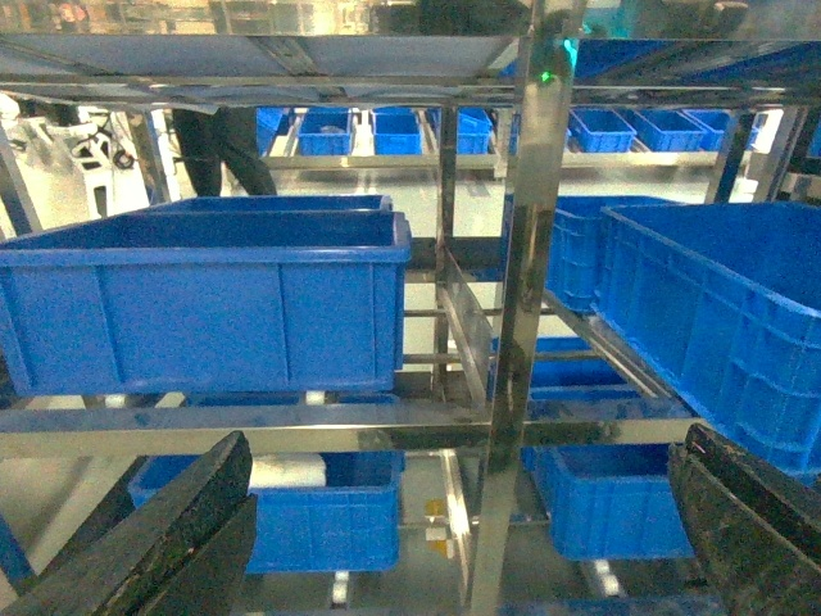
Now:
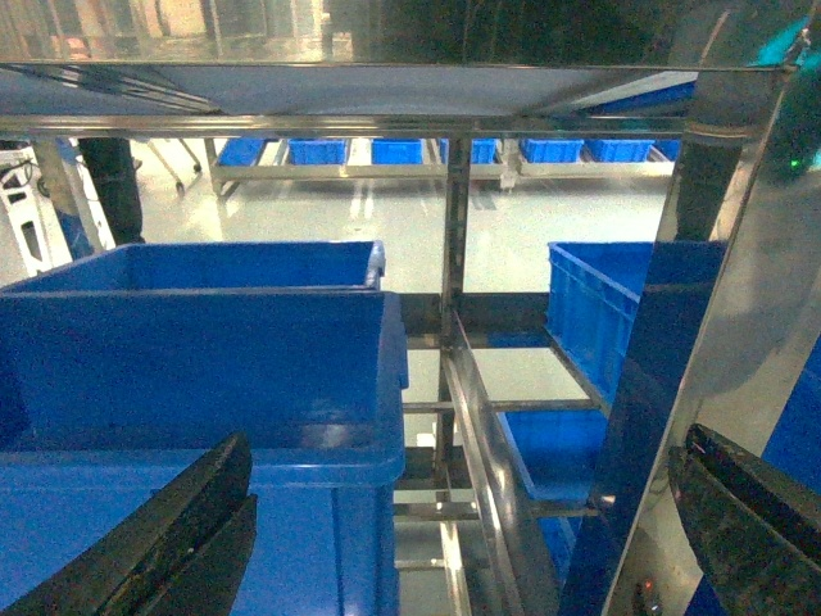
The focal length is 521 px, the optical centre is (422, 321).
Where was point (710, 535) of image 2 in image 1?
on the gripper
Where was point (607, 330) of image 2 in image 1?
[557, 246]
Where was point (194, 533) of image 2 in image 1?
on the gripper
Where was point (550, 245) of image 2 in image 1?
hidden
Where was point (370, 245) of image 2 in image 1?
[380, 197]
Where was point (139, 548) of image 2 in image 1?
on the gripper
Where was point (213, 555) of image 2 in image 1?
on the gripper
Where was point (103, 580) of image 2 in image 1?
on the gripper
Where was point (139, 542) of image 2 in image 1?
on the gripper
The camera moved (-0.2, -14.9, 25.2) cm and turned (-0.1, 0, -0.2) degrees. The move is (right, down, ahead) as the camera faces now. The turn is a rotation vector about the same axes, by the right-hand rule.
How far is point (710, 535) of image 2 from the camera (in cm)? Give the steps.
Same point in image 1: it moves with the camera, so can't triangulate
Depth ~ 9.0 cm
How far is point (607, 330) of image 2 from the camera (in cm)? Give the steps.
Same point in image 1: (557, 246)
Lens distortion: small
Corrected for the turn = (557, 246) rotated by (0.1, 0, 0.2) degrees = (557, 246)
Parallax in y = 246 - 330 = -84 px
Pixels from centre = 246 - 321 = -75 px
Depth = (focal length * move down - pixels from centre * move ahead) / parallax = (521 * (-14.9) - (-75) * 25.2) / (-84) = (-7762.9 - (-1890)) / (-84) = -5872.9 / (-84) = 69.9 cm
